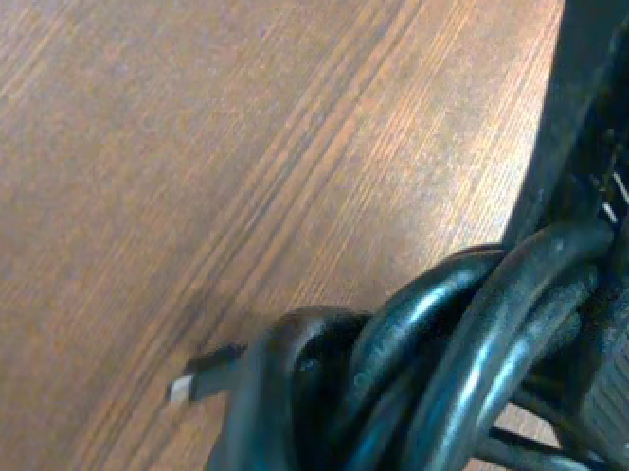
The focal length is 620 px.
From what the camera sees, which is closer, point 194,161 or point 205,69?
point 194,161

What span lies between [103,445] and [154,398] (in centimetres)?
2.9

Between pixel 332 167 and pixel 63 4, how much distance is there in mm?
190

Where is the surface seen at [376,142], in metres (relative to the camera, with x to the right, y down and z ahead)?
(0.033, -0.048, 0.324)

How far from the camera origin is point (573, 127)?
9.2 centimetres

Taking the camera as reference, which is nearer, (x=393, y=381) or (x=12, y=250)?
(x=393, y=381)

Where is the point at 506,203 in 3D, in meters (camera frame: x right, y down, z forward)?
(0.097, -0.016, 0.310)

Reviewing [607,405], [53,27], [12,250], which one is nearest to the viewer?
[607,405]

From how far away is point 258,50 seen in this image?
34.9 cm

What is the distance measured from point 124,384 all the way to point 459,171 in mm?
194

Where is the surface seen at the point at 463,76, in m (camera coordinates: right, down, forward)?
(0.082, -0.087, 0.341)

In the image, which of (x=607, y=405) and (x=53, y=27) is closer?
(x=607, y=405)

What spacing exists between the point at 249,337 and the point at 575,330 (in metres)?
0.214

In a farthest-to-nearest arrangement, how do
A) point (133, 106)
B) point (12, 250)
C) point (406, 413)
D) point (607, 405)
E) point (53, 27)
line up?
point (53, 27), point (133, 106), point (12, 250), point (607, 405), point (406, 413)

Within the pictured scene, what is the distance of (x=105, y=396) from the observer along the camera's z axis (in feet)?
0.901

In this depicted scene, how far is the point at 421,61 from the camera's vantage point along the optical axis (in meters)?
0.345

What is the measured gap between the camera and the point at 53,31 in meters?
0.357

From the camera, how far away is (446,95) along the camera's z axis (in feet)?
1.101

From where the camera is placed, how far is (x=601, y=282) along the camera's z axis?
0.083 metres

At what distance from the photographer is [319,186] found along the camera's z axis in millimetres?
314

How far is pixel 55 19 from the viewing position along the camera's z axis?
36.0 cm

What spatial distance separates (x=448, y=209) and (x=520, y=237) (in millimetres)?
218

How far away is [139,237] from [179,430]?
0.096 meters
